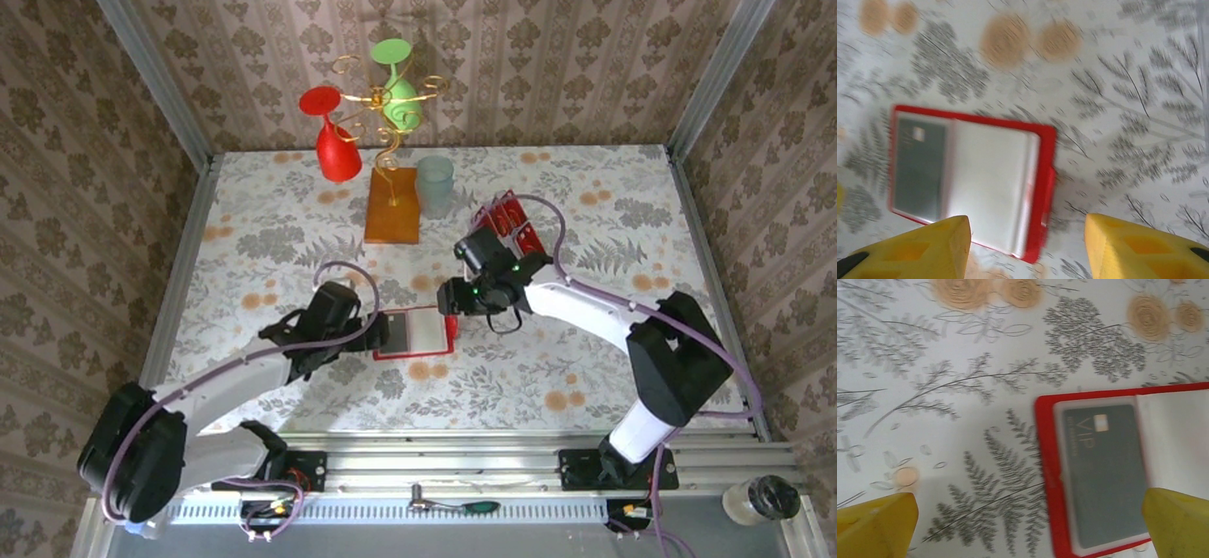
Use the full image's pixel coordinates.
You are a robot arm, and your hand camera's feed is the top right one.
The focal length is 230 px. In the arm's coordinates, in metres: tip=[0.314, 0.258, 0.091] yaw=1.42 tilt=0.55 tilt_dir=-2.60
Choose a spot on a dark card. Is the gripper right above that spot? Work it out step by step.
Dark card: at (919, 165)
Spot straight below the gripper: (1064, 186)
Error right in the image ~ -0.133 m
Error up in the image ~ 0.011 m
Image right, in the arm's axes = (cos(yaw), sin(yaw)) = (cos(1.42), sin(1.42)) = (0.150, 0.989)
Image up, in the arm's axes = (-sin(yaw), cos(yaw)) = (-0.989, 0.150)
Move = error right * image right + error up * image up = -0.133 * (0.150, 0.989) + 0.011 * (-0.989, 0.150) = (-0.031, -0.130) m
Target = tip + move = (0.314, 0.258) + (-0.031, -0.130) = (0.283, 0.128) m
Length of the move = sqrt((-0.031)**2 + (-0.130)**2) = 0.134 m
Lined up (within 0.02 m)? 0.134 >= 0.02, so no
